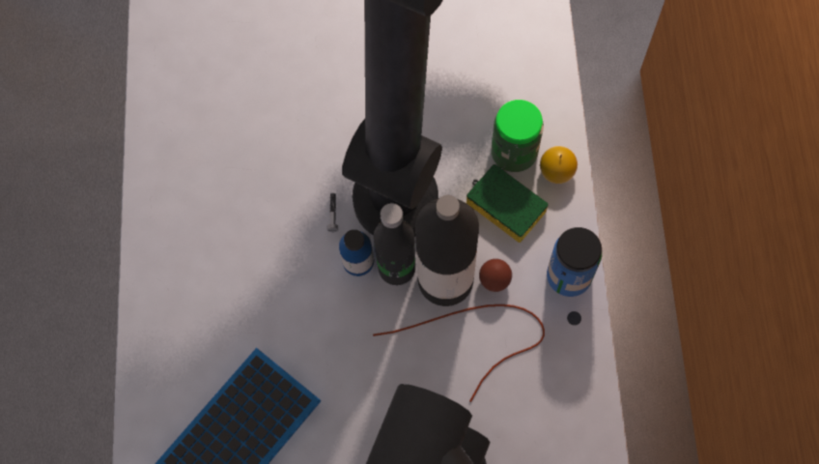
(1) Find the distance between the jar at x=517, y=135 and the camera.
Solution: I'd estimate 1.68 metres.
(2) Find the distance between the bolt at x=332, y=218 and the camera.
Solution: I'd estimate 1.75 metres.
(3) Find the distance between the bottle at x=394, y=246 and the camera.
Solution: I'd estimate 1.58 metres.
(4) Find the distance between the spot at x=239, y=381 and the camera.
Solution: I'd estimate 1.66 metres.
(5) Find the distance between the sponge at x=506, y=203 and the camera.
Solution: I'd estimate 1.73 metres.
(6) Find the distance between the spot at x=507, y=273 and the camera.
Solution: I'd estimate 1.68 metres.
